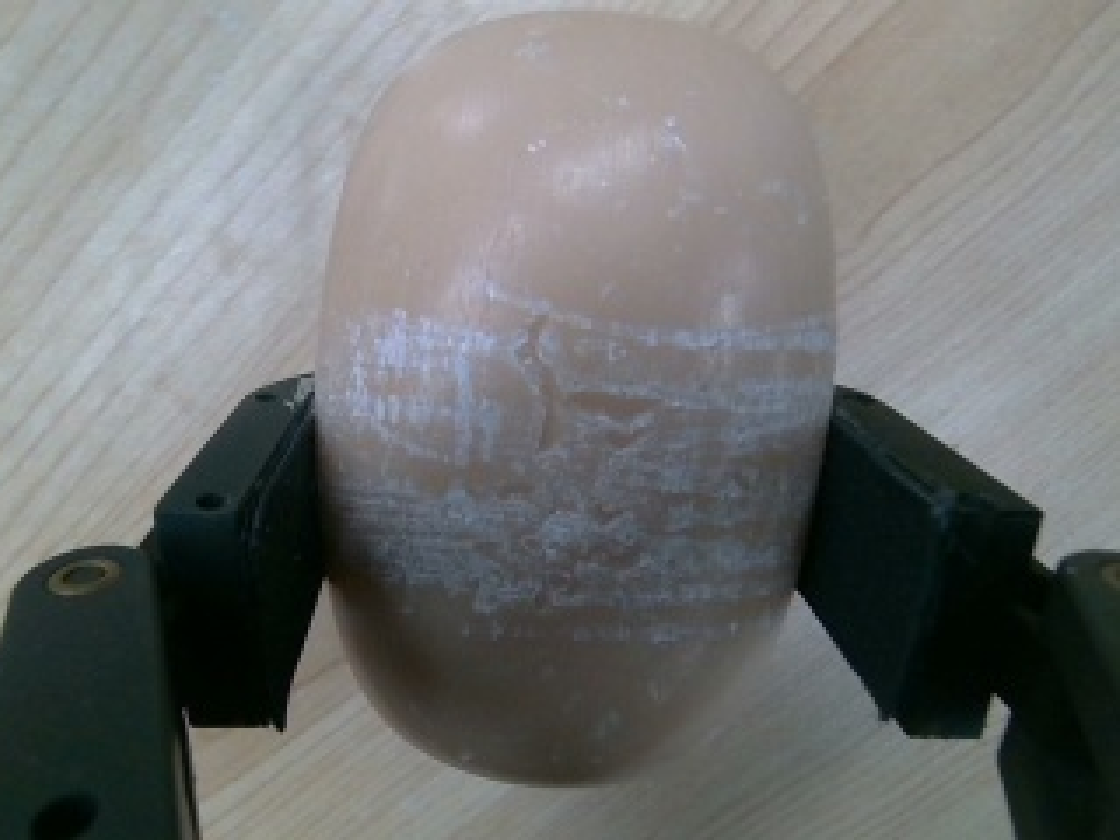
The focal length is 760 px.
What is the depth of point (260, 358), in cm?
12.3
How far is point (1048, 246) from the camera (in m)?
0.112
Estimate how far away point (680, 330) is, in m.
0.062
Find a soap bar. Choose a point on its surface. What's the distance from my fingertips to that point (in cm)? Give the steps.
Where the fingertips would meet: pixel (544, 434), depth ~ 11.2 cm
Soap bar: pixel (575, 355), depth ~ 6.3 cm
Forward = object depth - fingertip depth = 6.3 - 11.2 = -4.9 cm
Right of the fingertips ~ -0.2 cm
Down from the fingertips ~ -0.7 cm
Straight-line distance = sqrt(forward**2 + right**2 + down**2) = sqrt((-4.9)**2 + (-0.2)**2 + (-0.7)**2) = 5.0 cm
